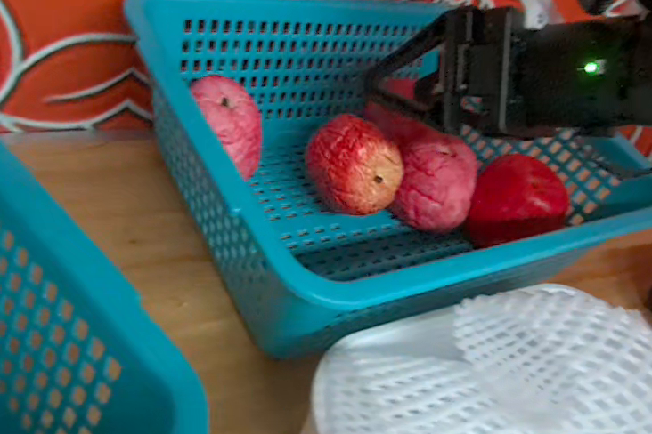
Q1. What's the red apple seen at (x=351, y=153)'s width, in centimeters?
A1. 6.2 centimeters.

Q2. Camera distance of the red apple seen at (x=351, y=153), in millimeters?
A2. 434 millimeters.

